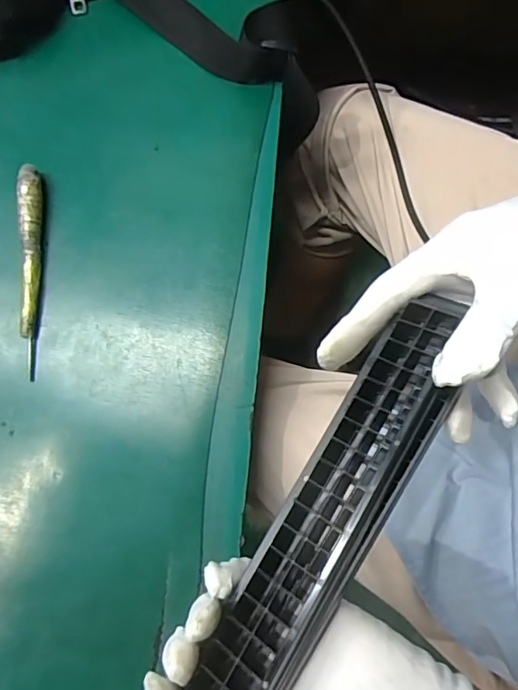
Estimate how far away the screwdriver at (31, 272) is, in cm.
36.7
